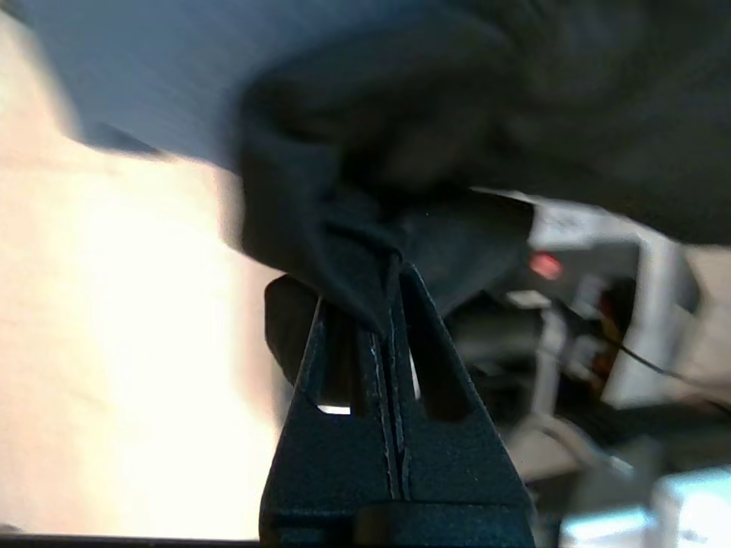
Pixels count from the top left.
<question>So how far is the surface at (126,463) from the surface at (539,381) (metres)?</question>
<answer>The surface at (126,463) and the surface at (539,381) are 0.723 metres apart.</answer>
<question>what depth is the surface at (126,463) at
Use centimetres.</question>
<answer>From the lens, the surface at (126,463) is about 85.9 centimetres away.</answer>
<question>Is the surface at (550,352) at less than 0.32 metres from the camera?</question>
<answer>no</answer>
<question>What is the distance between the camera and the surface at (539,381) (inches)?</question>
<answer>Seen from the camera, the surface at (539,381) lies at a depth of 27.6 inches.</answer>
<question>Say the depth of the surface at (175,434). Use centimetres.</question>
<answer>Measured from the camera, the surface at (175,434) is 86.6 centimetres away.</answer>
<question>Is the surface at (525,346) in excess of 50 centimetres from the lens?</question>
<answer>yes</answer>
